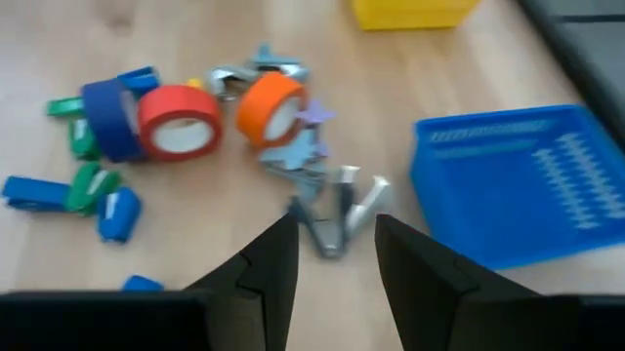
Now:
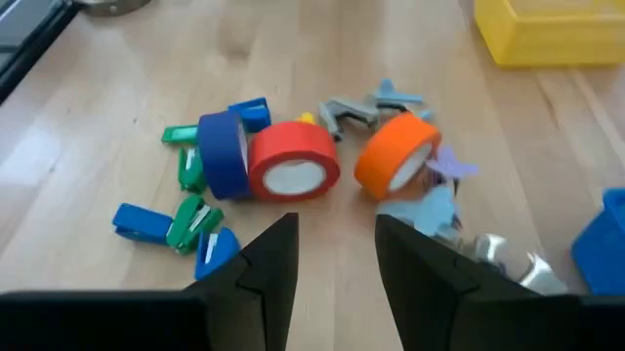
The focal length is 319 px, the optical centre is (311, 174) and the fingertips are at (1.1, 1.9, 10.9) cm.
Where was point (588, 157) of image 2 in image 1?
[427, 100]
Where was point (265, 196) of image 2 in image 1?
[159, 156]
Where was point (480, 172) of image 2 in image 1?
[343, 116]
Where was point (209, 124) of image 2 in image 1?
[93, 92]
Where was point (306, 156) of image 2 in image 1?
[188, 115]
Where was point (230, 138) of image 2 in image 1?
[115, 104]
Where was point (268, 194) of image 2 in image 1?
[161, 154]
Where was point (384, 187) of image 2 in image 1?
[260, 137]
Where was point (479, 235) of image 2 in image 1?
[337, 167]
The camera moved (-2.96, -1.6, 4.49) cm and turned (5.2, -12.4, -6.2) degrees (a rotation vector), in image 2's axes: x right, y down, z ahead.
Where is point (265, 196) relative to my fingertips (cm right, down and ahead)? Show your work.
Same point in image 1: (159, 156)
Lens distortion: small
With the camera's turn undone = (159, 156) rotated by (-5.2, 12.4, 6.2) degrees = (238, 174)
Shift in x = 238 − 265 = -27 px
Pixels from centre = 238 − 311 = -73 px
Depth = (focal length × move right − pixels from centre × move ahead) ÷ shift = (319 × (-2.96) − (-73) × 4.49) ÷ (-27) = (-944.24 − (-327.77)) ÷ (-27) = -616.47 ÷ (-27) = 22.8 cm
Right of the camera = (x − centre x) × depth ÷ focal length = (265 − 311) × 22.8 ÷ 319 = -3.3 cm
Down from the camera = (y − centre y) × depth ÷ focal length = (196 − 174) × 22.8 ÷ 319 = 1.6 cm
Offset = (right, down, depth) − fingertips = (-3.3, 1.6, 22.8) − (1.1, 1.9, 10.9) = (-4.4, -0.3, 11.9) cm
Between the fingers? no
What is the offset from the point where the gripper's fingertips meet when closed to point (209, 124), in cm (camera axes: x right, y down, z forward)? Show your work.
Same point in image 1: (93, 92)
Lens distortion: small, but the point shifts too little to triangulate reliably
Estimated depth ≈ 20.6 cm
Right of the camera = (x − centre x) × depth ÷ focal length = (209 − 311) × 20.6 ÷ 319 = -6.6 cm
Down from the camera = (y − centre y) × depth ÷ focal length = (124 − 174) × 20.6 ÷ 319 = -3.2 cm
Offset = (right, down, depth) − fingertips = (-6.6, -3.2, 20.6) − (1.1, 1.9, 10.9) = (-7.7, -5.1, 9.7) cm
Between the fingers? no
